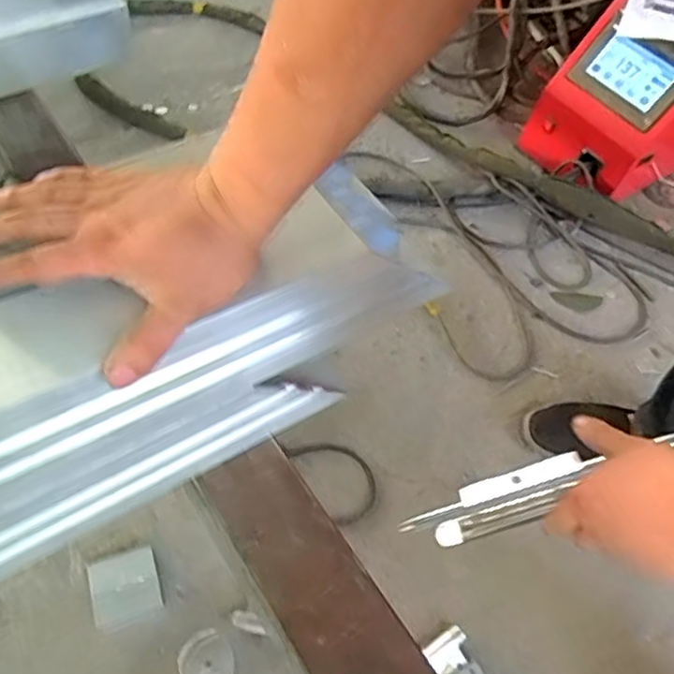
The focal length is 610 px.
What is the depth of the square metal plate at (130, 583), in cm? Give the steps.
Edges: (117, 553), (132, 625)
Real span ≈ 9.8 cm
Span in the image = √((132 - 117)² + (625 - 553)²) = 74 px
Depth = focal length × real span / span in the image = 610 × 9.8 / 74 = 80.8 cm
